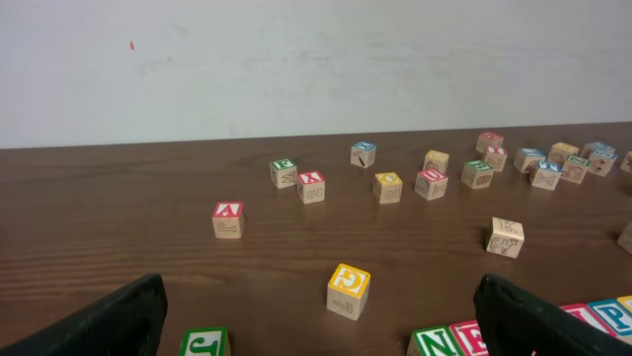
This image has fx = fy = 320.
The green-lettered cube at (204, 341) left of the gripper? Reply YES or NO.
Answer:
YES
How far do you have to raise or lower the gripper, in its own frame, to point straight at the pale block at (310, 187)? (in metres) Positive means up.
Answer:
-0.122
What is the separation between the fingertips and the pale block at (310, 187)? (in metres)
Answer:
0.323
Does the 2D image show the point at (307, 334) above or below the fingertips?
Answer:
below
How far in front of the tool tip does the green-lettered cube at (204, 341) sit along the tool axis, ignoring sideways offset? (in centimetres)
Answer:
8.2
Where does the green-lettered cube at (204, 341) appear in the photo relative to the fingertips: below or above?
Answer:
below
